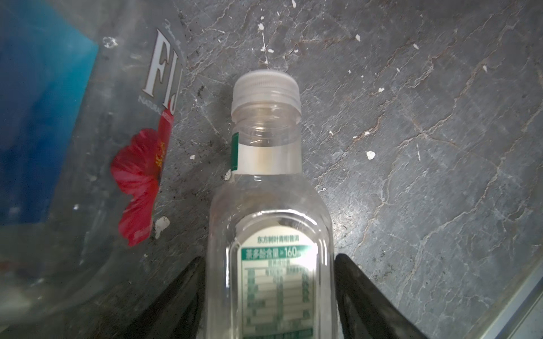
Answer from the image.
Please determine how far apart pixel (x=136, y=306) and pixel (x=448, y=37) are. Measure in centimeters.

About 32.7 centimeters.

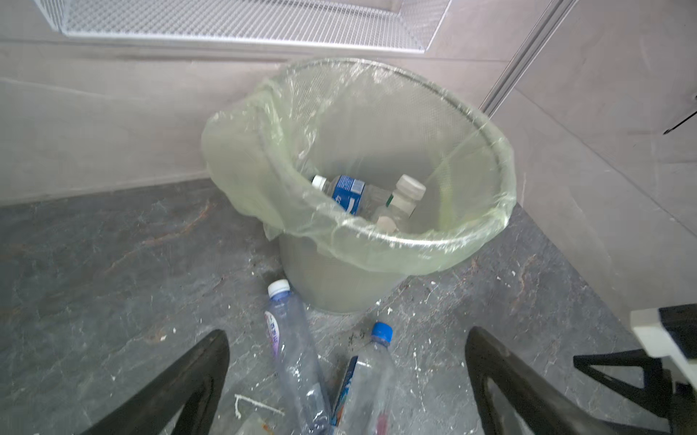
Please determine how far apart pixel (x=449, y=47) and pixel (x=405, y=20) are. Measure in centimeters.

About 18.6 centimeters.

